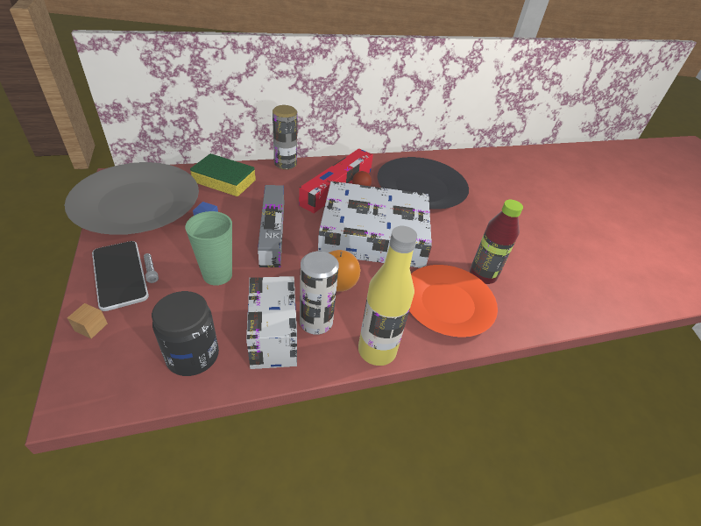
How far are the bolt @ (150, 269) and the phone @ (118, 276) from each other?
2.0in
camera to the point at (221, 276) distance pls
27.9in
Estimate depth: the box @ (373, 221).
31.2in
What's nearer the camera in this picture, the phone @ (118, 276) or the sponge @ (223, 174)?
The phone
